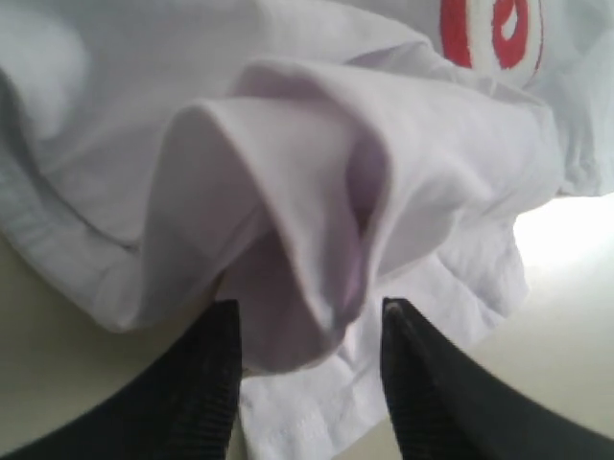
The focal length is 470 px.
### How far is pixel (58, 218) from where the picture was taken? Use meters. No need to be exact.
approximately 0.13 m

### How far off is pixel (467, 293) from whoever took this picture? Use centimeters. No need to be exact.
approximately 23 cm

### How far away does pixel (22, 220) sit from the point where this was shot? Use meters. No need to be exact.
approximately 0.13 m

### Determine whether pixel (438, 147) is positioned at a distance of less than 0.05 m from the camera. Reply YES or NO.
NO

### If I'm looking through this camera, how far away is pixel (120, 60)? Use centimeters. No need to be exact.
approximately 14 cm

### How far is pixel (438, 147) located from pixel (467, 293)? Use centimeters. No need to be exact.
approximately 15 cm

